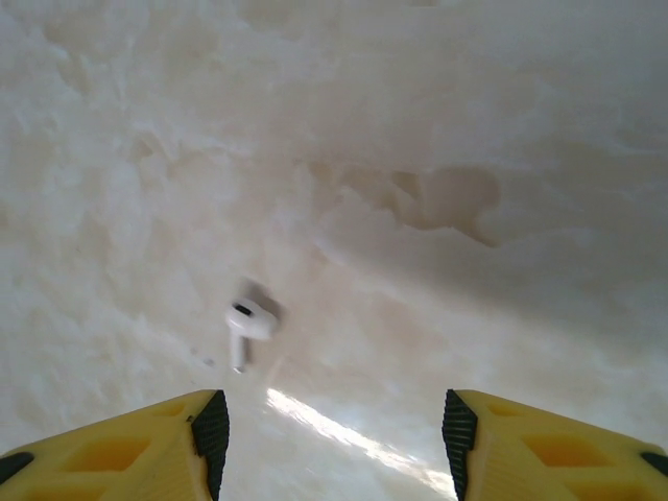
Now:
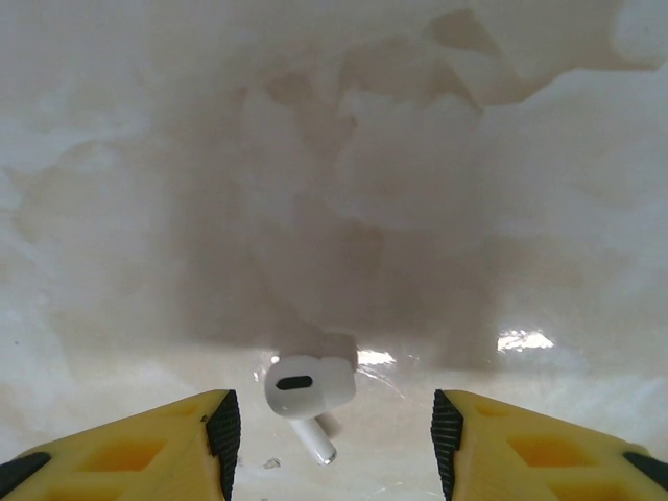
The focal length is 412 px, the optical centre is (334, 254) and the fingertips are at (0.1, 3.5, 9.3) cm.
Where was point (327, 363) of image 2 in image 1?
[265, 313]
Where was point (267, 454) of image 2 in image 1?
[209, 354]
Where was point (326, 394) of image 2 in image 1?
[255, 326]
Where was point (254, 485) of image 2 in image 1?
[193, 370]
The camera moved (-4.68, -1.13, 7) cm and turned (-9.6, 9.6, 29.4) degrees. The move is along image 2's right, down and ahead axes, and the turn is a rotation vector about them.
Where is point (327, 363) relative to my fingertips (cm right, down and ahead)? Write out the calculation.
In image 1: (265, 313)
Lens distortion: small
Without the rotation = (265, 313) rotated by (9.6, -9.6, -29.4) degrees = (218, 292)
Disparity in x = 218 − 327 = -109 px
Pixels from centre = 218 − 334 = -116 px
Depth = (focal length × move right − pixels from centre × move ahead) / disparity = (412 × (-4.68) − (-116) × 7) / (-109) = (-1928.16 − (-812)) / (-109) = -1116.16 / (-109) = 10.2 cm
Right of the camera = (x − centre x) × depth / focal length = (327 − 334) × 10.2 / 412 = -0.2 cm
Down from the camera = (y − centre y) × depth / focal length = (363 − 254) × 10.2 / 412 = 2.7 cm
Offset = (right, down, depth) − fingertips = (-0.2, 2.7, 10.2) − (0.1, 3.5, 9.3) = (-0.3, -0.8, 0.9) cm
Is that point where the fingertips would close? maybe
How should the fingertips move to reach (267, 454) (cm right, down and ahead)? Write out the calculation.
In image 1: (209, 354)
Lens distortion: small
Without the rotation = (209, 354) rotated by (9.6, -9.6, -29.4) degrees = (189, 356)
Disparity in y = 356 − 454 = -98 px
Pixels from centre = 356 − 254 = 102 px
Depth = (focal length × move down − pixels from centre × move ahead) / disparity = (412 × (-1.13) − 102 × 7) / (-98) = (-465.56 − 714) / (-98) = -1179.56 / (-98) = 12.0 cm
Right of the camera = (x − centre x) × depth / focal length = (267 − 334) × 12.0 / 412 = -2.0 cm
Down from the camera = (y − centre y) × depth / focal length = (454 − 254) × 12.0 / 412 = 5.8 cm
Offset = (right, down, depth) − fingertips = (-2.0, 5.8, 12.0) − (0.1, 3.5, 9.3) = (-2.1, 2.3, 2.7) cm
Is that point where the fingertips would close? no
